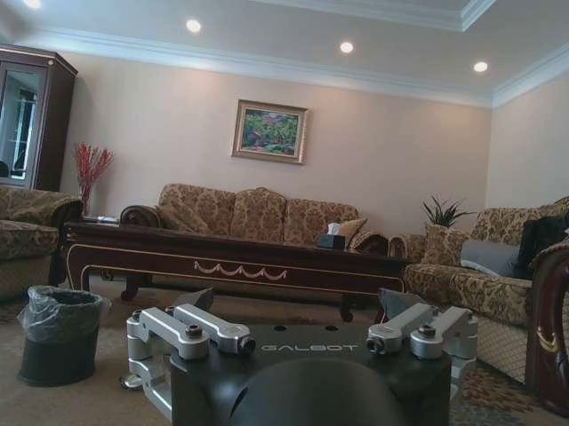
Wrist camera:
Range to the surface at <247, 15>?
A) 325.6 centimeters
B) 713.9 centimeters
A
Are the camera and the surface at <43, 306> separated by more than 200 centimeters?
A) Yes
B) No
B
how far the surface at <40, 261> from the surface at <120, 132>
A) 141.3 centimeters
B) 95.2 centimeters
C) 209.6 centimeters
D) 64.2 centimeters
C
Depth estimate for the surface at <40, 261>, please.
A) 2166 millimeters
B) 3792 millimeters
A
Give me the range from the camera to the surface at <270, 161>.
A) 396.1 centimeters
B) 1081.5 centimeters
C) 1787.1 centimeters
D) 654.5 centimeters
A
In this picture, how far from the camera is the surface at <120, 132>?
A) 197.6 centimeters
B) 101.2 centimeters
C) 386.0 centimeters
C
